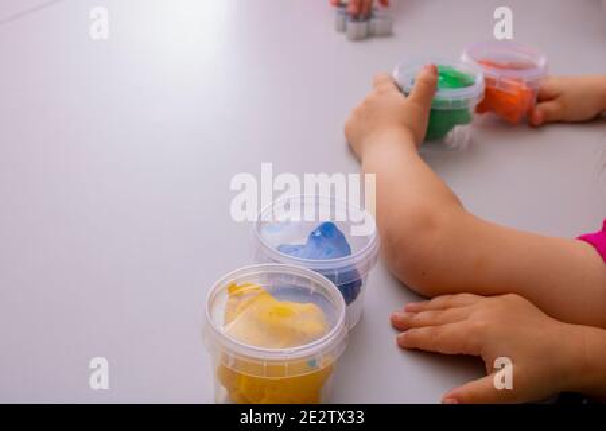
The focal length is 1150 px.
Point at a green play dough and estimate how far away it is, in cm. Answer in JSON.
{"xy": [449, 115], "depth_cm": 85.3}
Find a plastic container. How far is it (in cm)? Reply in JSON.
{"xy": [274, 336], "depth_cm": 60.2}
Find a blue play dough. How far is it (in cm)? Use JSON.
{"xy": [326, 251], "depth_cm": 66.8}
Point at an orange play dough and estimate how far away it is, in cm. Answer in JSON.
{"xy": [507, 96], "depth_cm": 89.1}
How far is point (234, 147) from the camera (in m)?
0.833
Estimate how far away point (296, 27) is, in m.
1.057
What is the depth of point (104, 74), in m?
0.932
